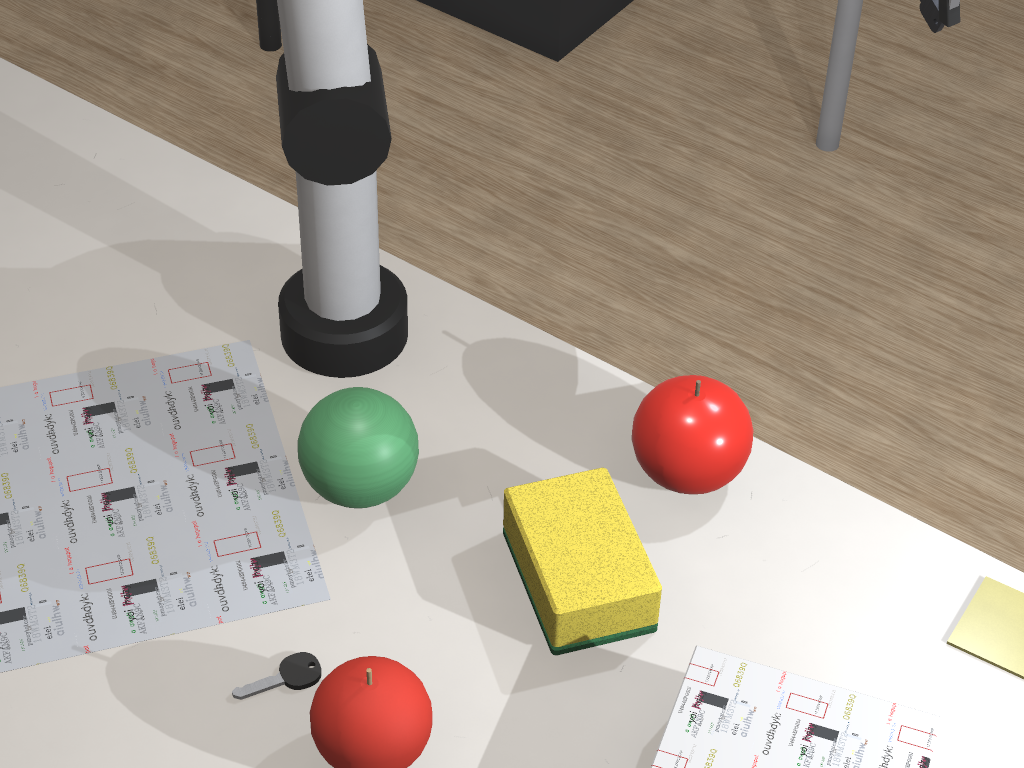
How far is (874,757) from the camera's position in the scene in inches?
37.74

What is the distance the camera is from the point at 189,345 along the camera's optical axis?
121.4 cm

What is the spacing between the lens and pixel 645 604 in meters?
1.043

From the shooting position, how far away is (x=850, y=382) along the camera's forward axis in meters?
2.140

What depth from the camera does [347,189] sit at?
1113 millimetres

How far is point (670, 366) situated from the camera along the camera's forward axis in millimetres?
2152

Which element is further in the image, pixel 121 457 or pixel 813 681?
pixel 121 457

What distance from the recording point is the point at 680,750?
37.76 inches

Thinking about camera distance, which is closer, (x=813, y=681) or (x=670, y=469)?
(x=813, y=681)

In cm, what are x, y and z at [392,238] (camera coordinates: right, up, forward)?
(-13.6, 16.5, 229.3)

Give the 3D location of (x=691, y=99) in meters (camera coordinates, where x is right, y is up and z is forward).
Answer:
(0.222, 0.351, 2.492)

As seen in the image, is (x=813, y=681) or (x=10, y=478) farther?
(x=10, y=478)

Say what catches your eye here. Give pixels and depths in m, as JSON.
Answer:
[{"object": "sponge", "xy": [581, 561], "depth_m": 1.050}, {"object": "key", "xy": [287, 676], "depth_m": 1.034}]

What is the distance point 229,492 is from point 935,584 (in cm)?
39.2

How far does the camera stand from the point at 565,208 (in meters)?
2.337

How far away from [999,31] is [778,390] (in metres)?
0.754

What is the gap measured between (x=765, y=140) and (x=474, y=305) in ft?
4.137

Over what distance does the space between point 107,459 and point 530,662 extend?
277 millimetres
